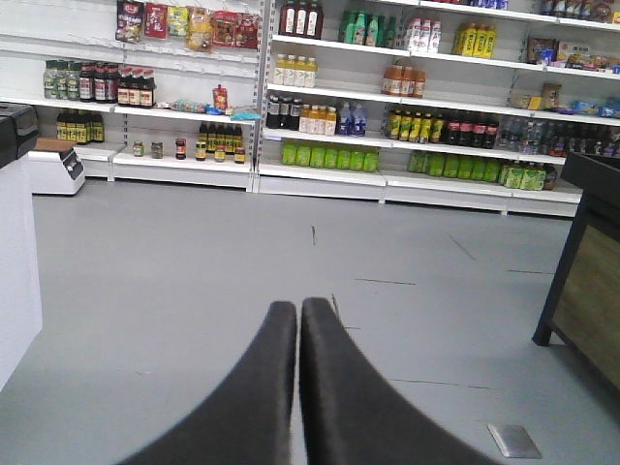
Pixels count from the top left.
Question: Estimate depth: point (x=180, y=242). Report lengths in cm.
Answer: Point (x=180, y=242) sits about 235.5 centimetres away.

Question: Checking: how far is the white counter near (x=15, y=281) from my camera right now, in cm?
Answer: Close to 94.0 centimetres.

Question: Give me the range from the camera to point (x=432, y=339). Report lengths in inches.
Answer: Maybe 71.7 inches.

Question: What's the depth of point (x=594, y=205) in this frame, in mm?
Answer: The depth is 1626 millimetres.

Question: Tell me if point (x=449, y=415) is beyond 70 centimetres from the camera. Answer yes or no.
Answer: Yes.

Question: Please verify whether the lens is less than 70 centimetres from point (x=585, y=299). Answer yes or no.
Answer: No.

